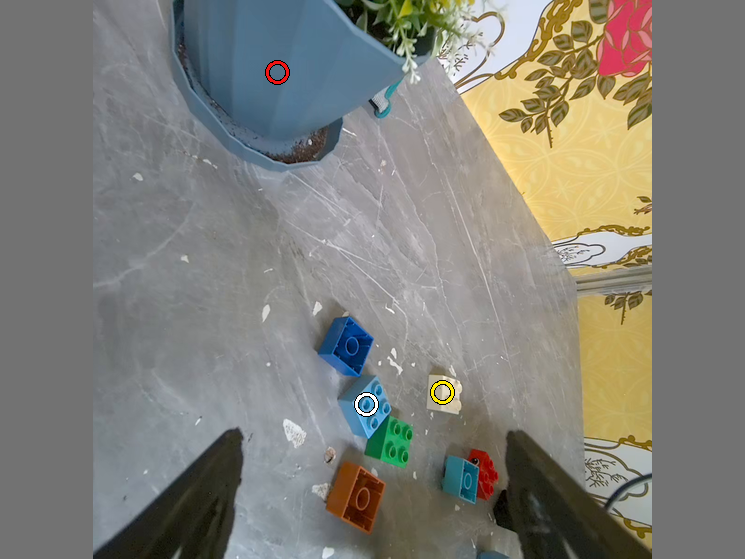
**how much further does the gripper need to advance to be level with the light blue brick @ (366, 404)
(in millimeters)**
110 mm.

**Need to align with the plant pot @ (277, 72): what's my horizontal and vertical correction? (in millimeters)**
49 mm to the left; 101 mm up.

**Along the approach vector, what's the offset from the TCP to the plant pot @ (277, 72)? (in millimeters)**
131 mm.

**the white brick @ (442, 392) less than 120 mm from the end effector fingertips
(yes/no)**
No.

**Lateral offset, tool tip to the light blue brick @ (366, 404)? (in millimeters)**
2 mm to the left.

